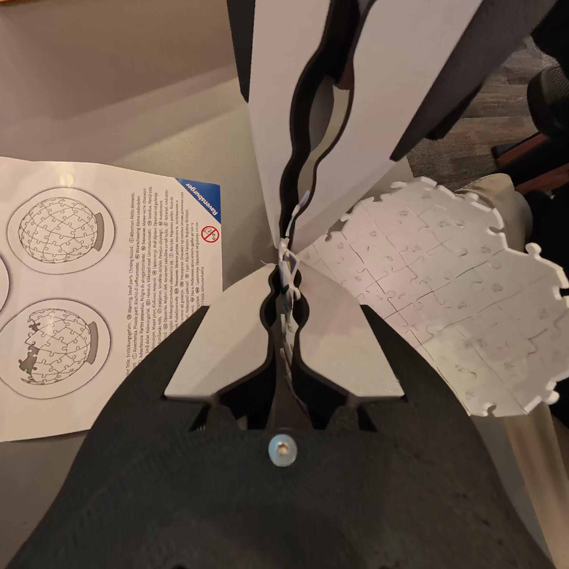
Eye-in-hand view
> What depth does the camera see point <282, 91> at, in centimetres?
8.3 centimetres
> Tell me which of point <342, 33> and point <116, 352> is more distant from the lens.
Point <116, 352>
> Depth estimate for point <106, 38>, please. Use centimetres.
16.1 centimetres
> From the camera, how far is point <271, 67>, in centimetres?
8.1 centimetres
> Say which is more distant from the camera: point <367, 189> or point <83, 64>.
Point <83, 64>
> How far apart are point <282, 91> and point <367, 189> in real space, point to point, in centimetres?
4.5 centimetres
